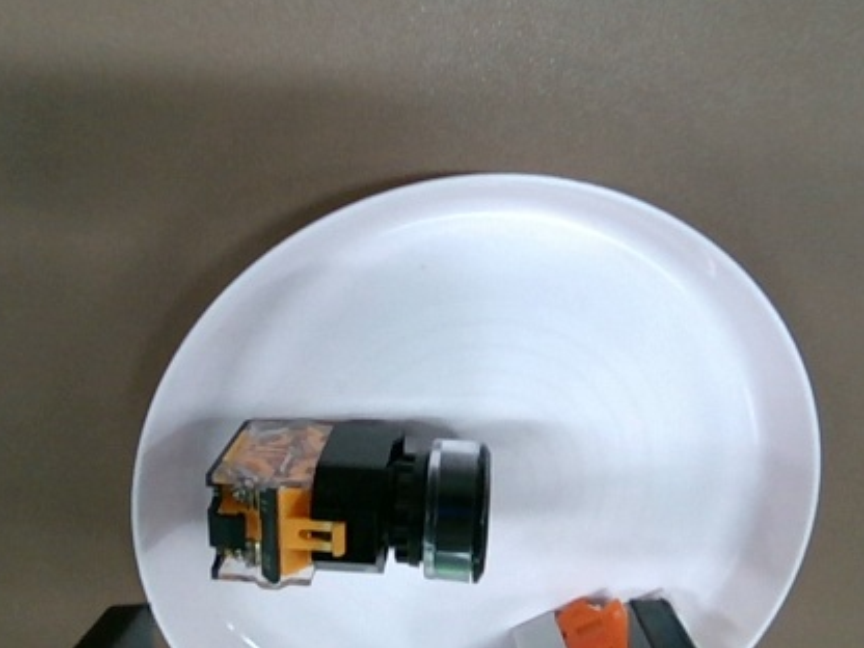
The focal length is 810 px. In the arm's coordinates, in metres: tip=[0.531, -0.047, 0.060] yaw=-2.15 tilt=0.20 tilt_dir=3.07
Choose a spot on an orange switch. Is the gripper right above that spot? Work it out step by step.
Orange switch: pixel (345, 503)
Going straight down, the gripper lands at: (384, 546)
Error right in the picture ≈ -0.009 m
Error up in the picture ≈ 0.011 m
Picture right, in the arm's axes = (cos(yaw), sin(yaw)) = (cos(-2.15), sin(-2.15)) = (-0.547, -0.837)
Picture up, in the arm's axes = (-sin(yaw), cos(yaw)) = (0.837, -0.547)
Move = error right · picture right + error up · picture up = -0.009 · (-0.547, -0.837) + 0.011 · (0.837, -0.547) = (0.014, 0.002) m
Goal = tip + move = (0.531, -0.047) + (0.014, 0.002) = (0.545, -0.045) m
Length of the move = √(0.014² + 0.002²) = 0.014 m
Lined up (within 0.02 m)? 0.014 < 0.02, so yes
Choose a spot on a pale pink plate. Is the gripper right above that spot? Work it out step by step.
Pale pink plate: pixel (605, 362)
Going straight down, the gripper lands at: (384, 546)
Error right in the picture ≈ 0.063 m
Error up in the picture ≈ 0.030 m
Picture right, in the arm's axes = (cos(yaw), sin(yaw)) = (cos(-2.15), sin(-2.15)) = (-0.547, -0.837)
Picture up, in the arm's axes = (-sin(yaw), cos(yaw)) = (0.837, -0.547)
Move = error right · picture right + error up · picture up = 0.063 · (-0.547, -0.837) + 0.030 · (0.837, -0.547) = (-0.009, -0.069) m
Goal = tip + move = (0.531, -0.047) + (-0.009, -0.069) = (0.522, -0.116) m
Length of the move = √((-0.009)² + (-0.069)²) = 0.070 m
Lined up (within 0.02 m)? 0.070 ≥ 0.02, so no
